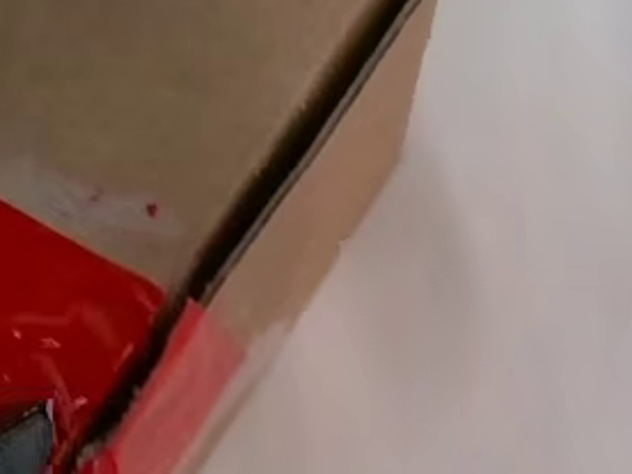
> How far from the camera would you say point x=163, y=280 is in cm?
10.7 cm
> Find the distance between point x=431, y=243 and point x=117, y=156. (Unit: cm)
6.5 cm
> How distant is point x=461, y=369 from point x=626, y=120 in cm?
5.5 cm
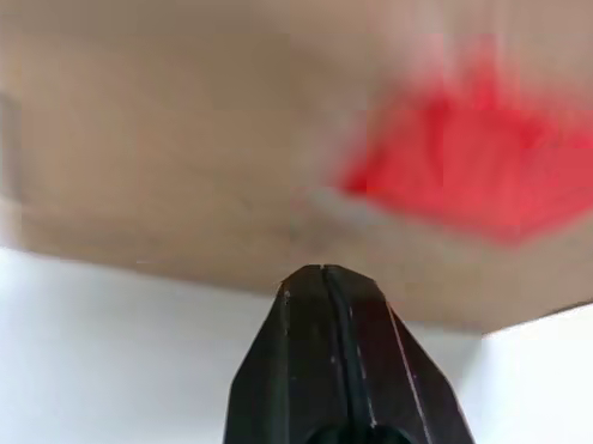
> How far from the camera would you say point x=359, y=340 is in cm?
6.7 cm
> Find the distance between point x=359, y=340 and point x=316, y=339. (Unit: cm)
0.6 cm
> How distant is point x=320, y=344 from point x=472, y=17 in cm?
5.0 cm
